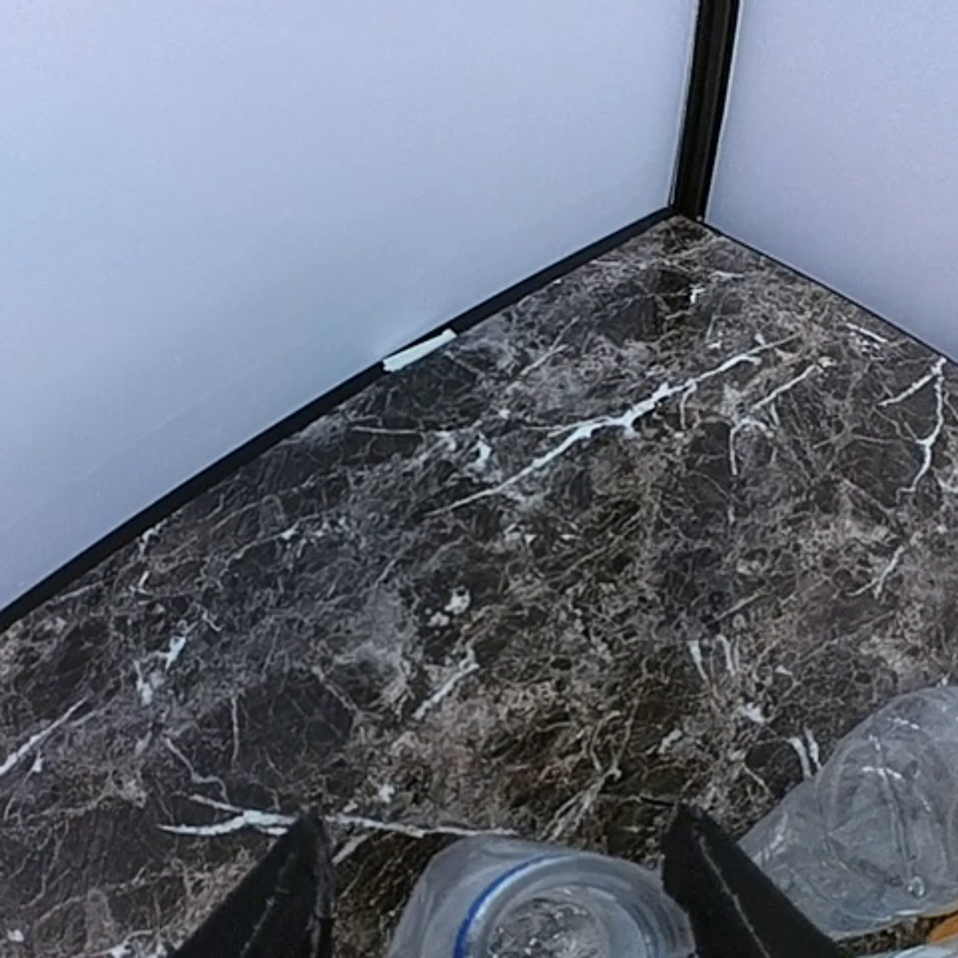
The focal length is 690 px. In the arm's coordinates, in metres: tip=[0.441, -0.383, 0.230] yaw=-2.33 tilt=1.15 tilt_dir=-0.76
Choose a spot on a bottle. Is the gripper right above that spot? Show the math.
Bottle: at (937, 797)
Where the gripper would land: (501, 939)
Offset right in the image ≈ 0.106 m
Offset up in the image ≈ 0.008 m
Image right, in the arm's axes = (cos(yaw), sin(yaw)) = (cos(-2.33), sin(-2.33)) = (-0.688, -0.725)
Image up, in the arm's axes = (-sin(yaw), cos(yaw)) = (0.725, -0.688)
Move = offset right × image right + offset up × image up = 0.106 × (-0.688, -0.725) + 0.008 × (0.725, -0.688) = (-0.067, -0.082) m
New position = tip + move = (0.441, -0.383) + (-0.067, -0.082) = (0.374, -0.465) m
Length of the move = √((-0.067)² + (-0.082)²) = 0.106 m
Lined up (within 0.02 m)? 0.106 ≥ 0.02, so no
